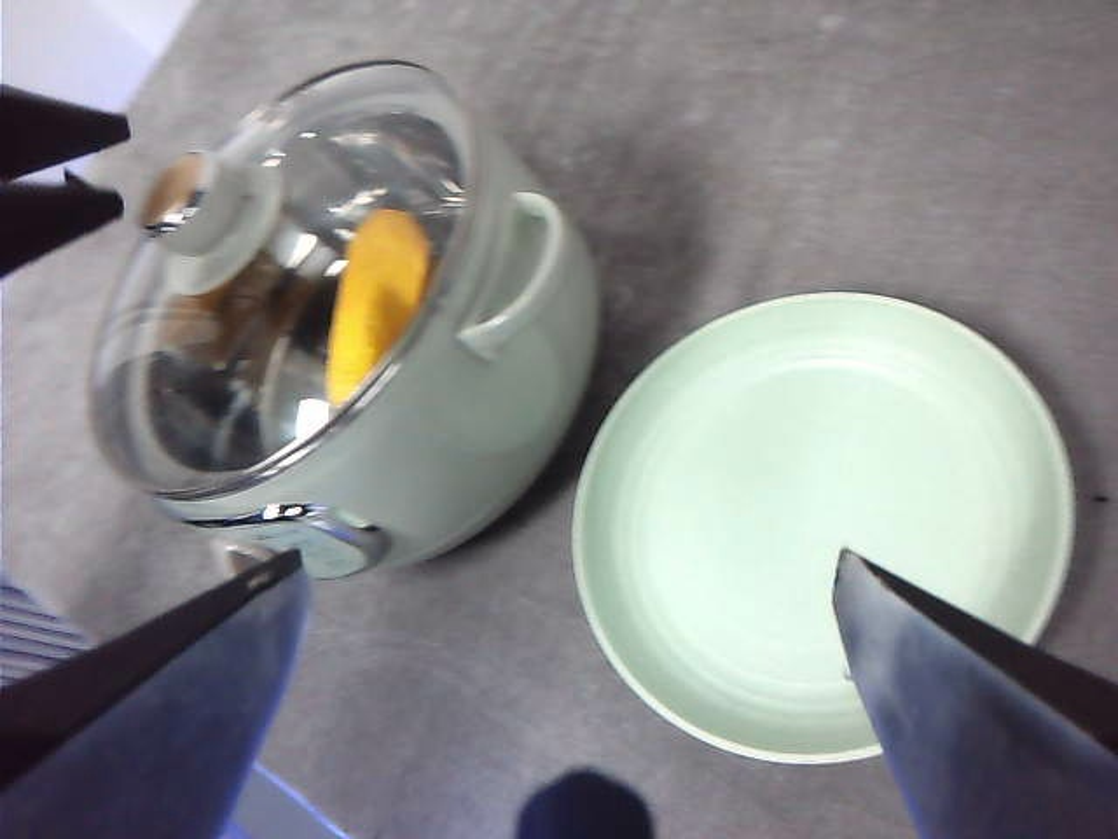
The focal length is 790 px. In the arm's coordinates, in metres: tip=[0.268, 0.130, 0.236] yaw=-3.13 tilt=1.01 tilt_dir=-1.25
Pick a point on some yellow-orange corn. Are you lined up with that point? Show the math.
Yellow-orange corn: pixel (383, 301)
Spot straight below the gripper: (806, 757)
Error right in the picture ~ -0.177 m
Error up in the picture ~ 0.227 m
Picture right, in the arm's axes = (cos(yaw), sin(yaw)) = (cos(-3.13), sin(-3.13)) = (-1.000, -0.012)
Picture up, in the arm's axes = (-sin(yaw), cos(yaw)) = (0.012, -1.000)
Move = error right * picture right + error up * picture up = -0.177 * (-1.000, -0.012) + 0.227 * (0.012, -1.000) = (0.180, -0.225) m
Goal = tip + move = (0.268, 0.130) + (0.180, -0.225) = (0.448, -0.095) m
Length of the move = sqrt(0.180**2 + (-0.225)**2) = 0.288 m
Lined up (within 0.02 m)? 0.288 >= 0.02, so no
